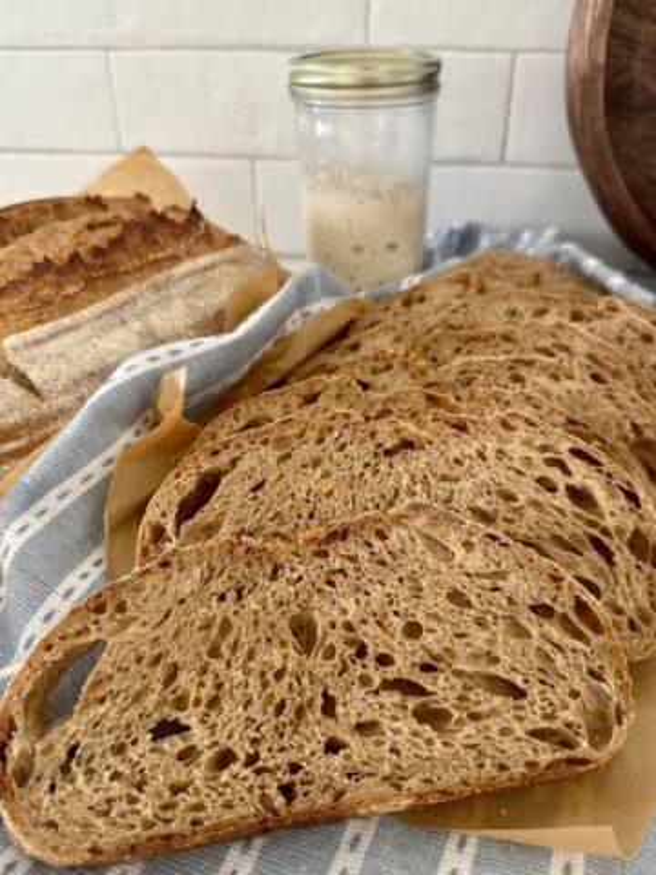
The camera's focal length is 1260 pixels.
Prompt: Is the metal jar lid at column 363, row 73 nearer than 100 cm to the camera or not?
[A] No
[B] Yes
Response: B

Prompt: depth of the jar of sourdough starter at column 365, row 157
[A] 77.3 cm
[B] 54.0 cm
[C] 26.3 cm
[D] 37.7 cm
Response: A

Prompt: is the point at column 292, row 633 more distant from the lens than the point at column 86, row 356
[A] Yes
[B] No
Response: B

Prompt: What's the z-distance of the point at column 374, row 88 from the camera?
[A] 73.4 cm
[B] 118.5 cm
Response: A

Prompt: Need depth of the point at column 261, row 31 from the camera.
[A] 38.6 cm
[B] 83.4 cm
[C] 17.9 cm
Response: B

